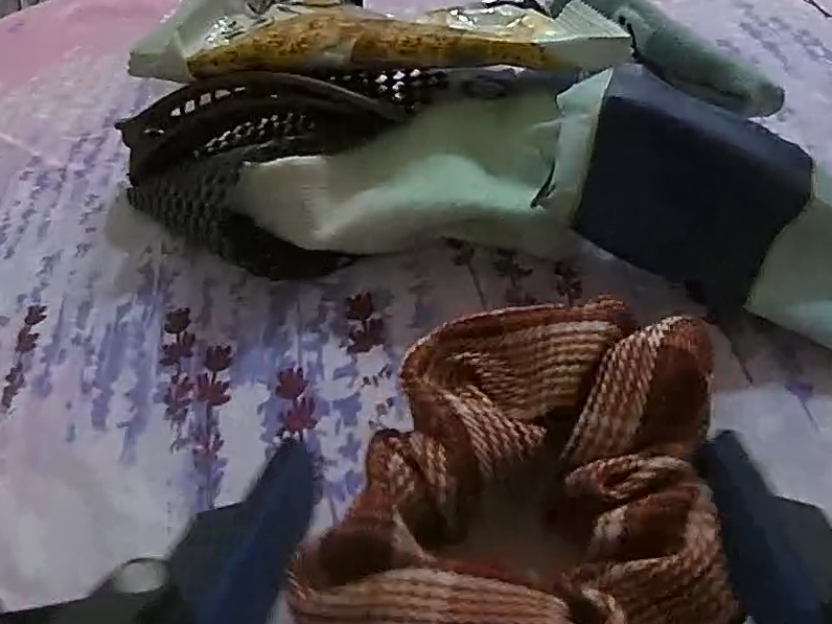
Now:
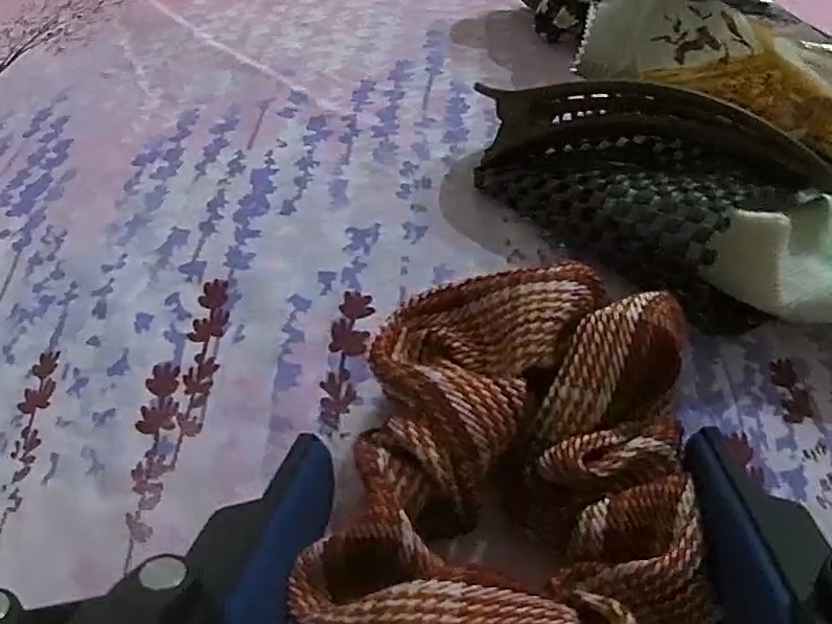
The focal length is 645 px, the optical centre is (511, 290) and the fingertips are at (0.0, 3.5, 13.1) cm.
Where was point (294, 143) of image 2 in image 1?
[24, 199]
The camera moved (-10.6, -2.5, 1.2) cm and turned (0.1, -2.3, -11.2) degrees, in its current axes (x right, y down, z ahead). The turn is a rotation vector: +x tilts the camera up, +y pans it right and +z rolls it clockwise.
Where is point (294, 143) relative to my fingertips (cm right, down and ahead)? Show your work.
Same point in image 1: (24, 199)
Lens distortion: too large to triangulate
Estimated depth ≈ 19.6 cm
Right of the camera ≈ -7.0 cm
Down from the camera ≈ -4.7 cm
Offset = (right, down, depth) − fingertips = (-7.0, -4.7, 19.6) − (0.0, 3.5, 13.1) = (-7.0, -8.2, 6.5) cm
Would closing now pinch that exact spot? no
